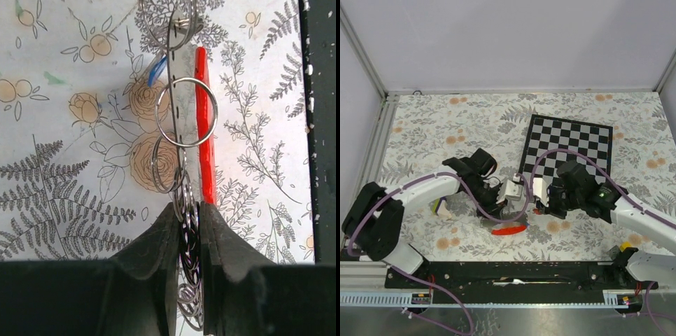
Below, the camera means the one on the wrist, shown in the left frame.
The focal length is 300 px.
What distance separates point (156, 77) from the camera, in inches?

7.7 inches

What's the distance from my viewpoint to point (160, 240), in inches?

3.7 inches

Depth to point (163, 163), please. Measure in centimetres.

20.2 centimetres

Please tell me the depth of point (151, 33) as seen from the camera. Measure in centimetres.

19.0 centimetres

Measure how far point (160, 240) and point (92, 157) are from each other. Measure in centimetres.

11.4 centimetres

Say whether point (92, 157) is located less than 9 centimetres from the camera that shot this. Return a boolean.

False

